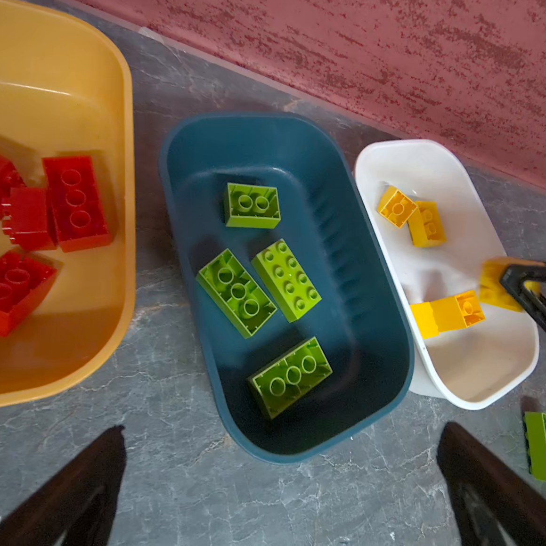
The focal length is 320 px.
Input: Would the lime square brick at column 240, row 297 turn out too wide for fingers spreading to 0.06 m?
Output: No.
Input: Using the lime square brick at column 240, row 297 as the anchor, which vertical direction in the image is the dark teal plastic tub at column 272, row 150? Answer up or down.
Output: Up.
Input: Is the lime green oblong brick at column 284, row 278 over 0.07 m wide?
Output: No.
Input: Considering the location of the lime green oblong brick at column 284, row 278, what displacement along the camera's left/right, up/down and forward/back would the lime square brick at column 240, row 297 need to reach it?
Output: 0.036 m right, 0.014 m up and 0.019 m forward.
